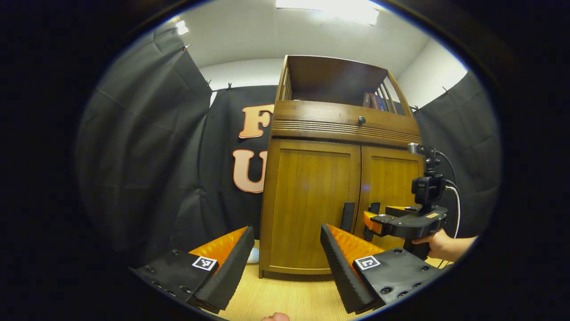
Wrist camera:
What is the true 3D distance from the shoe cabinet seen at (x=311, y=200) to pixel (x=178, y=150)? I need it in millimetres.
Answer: ~896mm
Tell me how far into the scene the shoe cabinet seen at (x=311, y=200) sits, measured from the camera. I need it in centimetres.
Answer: ~40.4cm
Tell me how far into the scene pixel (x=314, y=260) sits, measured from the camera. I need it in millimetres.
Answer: ~370mm
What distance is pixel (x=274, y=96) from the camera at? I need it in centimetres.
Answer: ~105.2cm
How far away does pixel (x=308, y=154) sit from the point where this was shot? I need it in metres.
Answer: ~0.427m
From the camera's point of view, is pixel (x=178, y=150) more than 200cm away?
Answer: no
